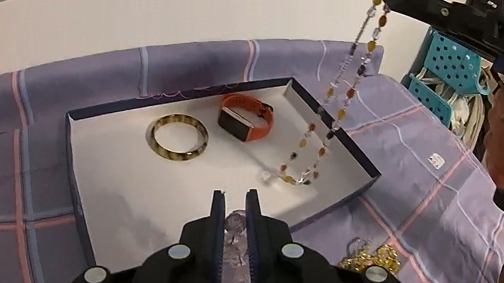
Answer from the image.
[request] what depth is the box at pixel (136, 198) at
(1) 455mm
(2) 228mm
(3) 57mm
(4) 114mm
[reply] 2
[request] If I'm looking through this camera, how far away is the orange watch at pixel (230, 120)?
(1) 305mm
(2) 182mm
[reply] 1
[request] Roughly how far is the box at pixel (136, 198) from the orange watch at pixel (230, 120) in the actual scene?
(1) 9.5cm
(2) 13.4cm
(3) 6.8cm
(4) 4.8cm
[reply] 2
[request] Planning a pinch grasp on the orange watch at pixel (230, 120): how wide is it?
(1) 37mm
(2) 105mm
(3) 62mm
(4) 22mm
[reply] 3
